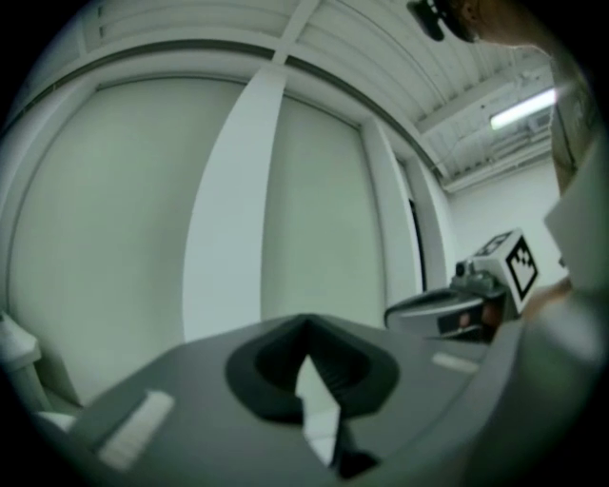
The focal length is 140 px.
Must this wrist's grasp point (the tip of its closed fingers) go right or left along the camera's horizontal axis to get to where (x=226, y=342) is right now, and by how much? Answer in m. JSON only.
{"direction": "left", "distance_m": 0.047}

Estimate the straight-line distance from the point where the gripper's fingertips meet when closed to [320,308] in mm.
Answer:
545

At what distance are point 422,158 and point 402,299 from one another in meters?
2.099

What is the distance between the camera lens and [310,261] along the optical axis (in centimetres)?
62.3

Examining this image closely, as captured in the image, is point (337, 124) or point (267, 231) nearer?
point (267, 231)

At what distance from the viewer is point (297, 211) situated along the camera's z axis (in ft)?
2.106

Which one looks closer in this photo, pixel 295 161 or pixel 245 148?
pixel 245 148

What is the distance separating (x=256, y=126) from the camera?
1.499ft

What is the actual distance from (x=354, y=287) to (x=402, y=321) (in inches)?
24.57

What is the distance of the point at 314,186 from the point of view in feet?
2.344

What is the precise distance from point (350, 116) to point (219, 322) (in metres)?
1.612

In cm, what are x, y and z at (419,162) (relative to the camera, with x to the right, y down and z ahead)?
(136.8, -97.3, 132.1)

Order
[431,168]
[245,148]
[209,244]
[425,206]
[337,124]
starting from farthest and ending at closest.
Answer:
[431,168] > [425,206] > [337,124] > [245,148] > [209,244]

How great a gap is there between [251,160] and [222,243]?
11.53 inches

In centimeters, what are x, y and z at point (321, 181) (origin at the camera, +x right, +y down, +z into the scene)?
(8.7, -33.8, 74.4)

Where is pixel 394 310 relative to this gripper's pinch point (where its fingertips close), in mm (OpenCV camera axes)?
(87, 19, 20)

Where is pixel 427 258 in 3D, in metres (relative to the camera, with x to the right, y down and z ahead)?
(1.272, 0.160, 1.224)

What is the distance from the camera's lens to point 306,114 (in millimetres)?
832

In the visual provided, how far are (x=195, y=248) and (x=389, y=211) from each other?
3.352 ft

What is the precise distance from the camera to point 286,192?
2.088 ft

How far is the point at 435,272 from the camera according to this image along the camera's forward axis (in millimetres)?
1140

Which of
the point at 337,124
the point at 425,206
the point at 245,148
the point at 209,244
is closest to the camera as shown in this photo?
the point at 209,244

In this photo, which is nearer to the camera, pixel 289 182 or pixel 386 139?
pixel 289 182

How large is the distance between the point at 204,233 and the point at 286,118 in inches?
34.85

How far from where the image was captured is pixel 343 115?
38.54 inches

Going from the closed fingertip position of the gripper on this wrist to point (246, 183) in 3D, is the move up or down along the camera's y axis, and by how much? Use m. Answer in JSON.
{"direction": "up", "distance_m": 0.237}

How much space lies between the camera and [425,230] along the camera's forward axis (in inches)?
49.67
